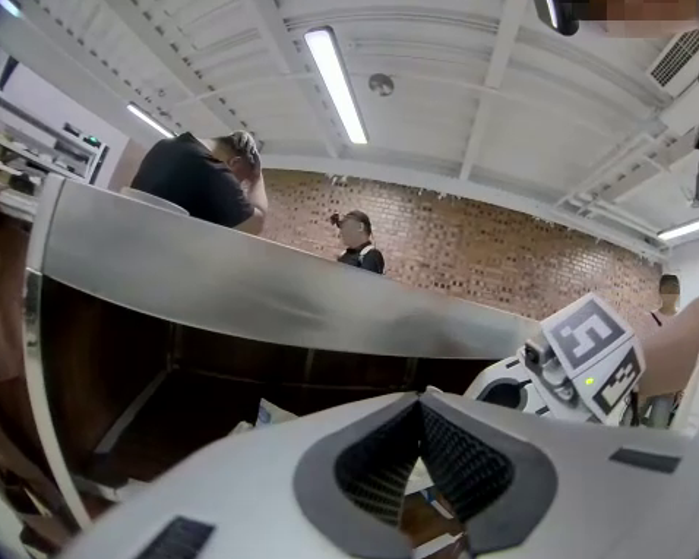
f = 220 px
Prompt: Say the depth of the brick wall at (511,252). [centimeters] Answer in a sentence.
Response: From the viewpoint of this photo, the brick wall at (511,252) is 201 cm away.

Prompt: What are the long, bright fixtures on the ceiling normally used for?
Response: Lighting the room

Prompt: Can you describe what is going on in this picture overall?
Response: The view looks up from low down in an indoor room, past a white gripper with dark textured fingers and a metal-edged table. A person in a dark top leans forward with a hand at their head, and another person in a dark cap is further back. Behind them is a brick wall under a white ceiling with long lights.

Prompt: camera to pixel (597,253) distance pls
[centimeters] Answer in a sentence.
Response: From where the picture was taken, pixel (597,253) is about 165 cm away.

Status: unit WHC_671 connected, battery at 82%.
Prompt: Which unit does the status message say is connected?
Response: The connected unit is WHC_671.

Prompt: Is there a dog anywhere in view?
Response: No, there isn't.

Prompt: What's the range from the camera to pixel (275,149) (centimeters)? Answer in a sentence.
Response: The distance between the camera and pixel (275,149) comes out to 297 cm.

